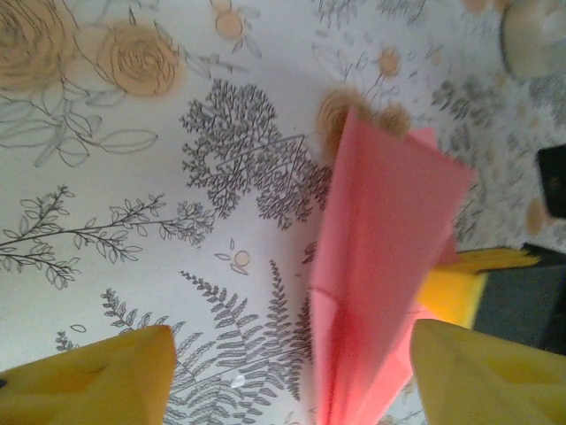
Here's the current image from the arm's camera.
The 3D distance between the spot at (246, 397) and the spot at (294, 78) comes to 6.1 inches.
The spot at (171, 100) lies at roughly 5.4 inches from the camera.
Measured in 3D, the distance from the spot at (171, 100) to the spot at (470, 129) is 8.9 inches.
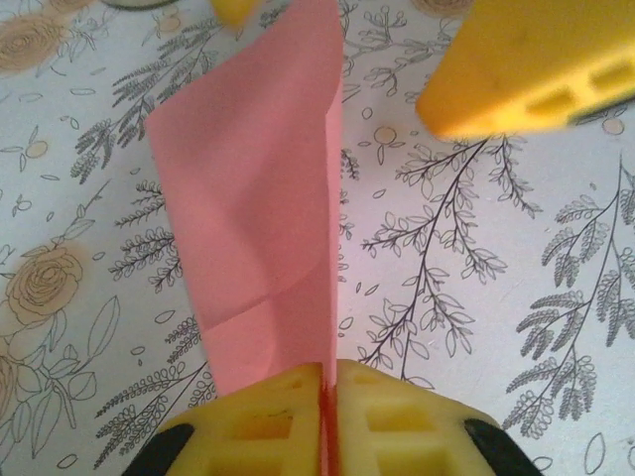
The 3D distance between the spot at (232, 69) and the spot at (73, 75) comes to 3.2 inches.
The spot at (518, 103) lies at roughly 3.5 inches from the camera.
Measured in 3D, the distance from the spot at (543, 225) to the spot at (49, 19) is 10.2 inches.
